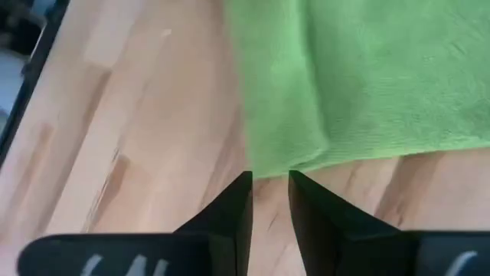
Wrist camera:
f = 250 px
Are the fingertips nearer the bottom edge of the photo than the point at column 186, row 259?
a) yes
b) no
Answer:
b) no
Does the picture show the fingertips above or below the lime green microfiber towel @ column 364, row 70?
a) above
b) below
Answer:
b) below
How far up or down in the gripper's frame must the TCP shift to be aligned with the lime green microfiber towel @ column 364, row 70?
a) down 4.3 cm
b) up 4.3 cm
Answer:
b) up 4.3 cm
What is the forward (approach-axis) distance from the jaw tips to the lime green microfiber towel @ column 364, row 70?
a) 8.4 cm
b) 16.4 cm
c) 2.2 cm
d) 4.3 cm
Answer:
d) 4.3 cm
